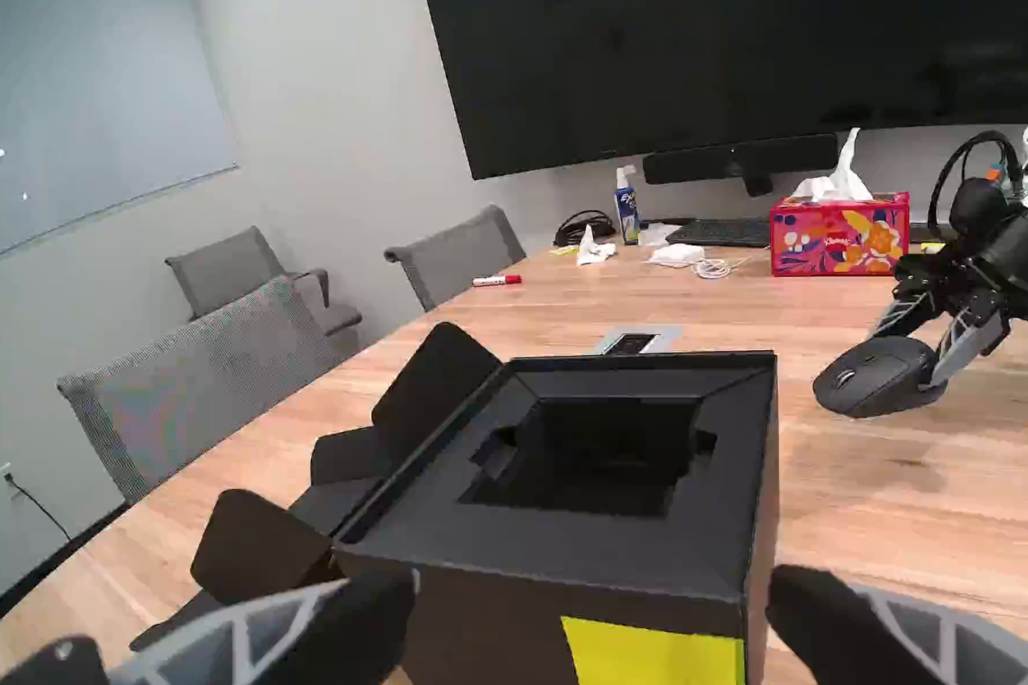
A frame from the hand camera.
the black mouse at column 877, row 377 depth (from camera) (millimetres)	410
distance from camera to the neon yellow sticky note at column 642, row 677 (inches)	9.8
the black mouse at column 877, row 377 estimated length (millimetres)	92
